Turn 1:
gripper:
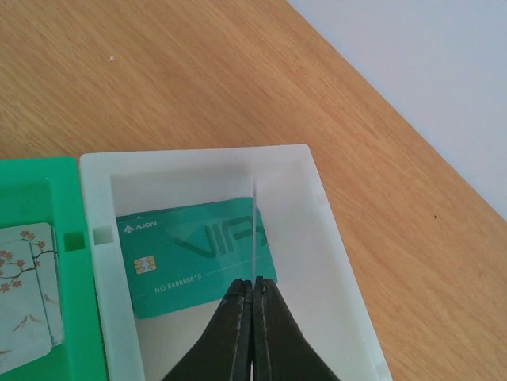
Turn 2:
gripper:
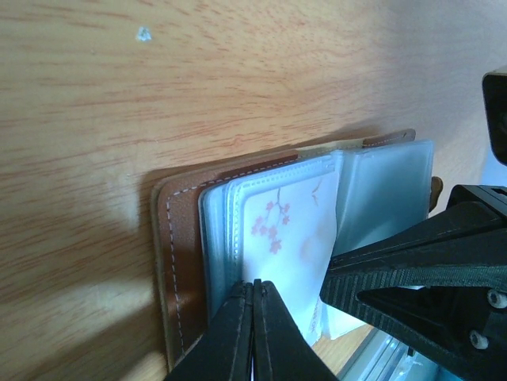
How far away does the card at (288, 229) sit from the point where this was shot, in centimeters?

around 10.8 cm

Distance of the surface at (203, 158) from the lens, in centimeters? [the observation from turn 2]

around 8.4 cm

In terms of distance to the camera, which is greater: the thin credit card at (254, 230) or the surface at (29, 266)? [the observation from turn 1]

the thin credit card at (254, 230)

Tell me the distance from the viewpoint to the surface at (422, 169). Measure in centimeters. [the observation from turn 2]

around 14.9 cm

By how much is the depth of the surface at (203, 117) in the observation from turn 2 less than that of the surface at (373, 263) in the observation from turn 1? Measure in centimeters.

19.5 cm

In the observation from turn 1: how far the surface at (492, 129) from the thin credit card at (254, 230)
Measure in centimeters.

around 31.7 cm

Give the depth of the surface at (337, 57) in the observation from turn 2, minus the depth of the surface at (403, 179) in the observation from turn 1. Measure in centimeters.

-22.0 cm

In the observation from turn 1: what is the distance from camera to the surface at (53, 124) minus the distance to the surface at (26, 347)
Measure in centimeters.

around 6.6 cm

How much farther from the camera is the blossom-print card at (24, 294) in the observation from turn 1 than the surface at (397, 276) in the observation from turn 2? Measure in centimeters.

2.0 cm

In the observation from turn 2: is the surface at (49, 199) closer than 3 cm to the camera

no

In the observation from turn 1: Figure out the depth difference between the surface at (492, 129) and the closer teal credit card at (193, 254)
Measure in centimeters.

around 15.9 cm

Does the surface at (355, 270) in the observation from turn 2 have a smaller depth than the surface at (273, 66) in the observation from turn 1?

yes

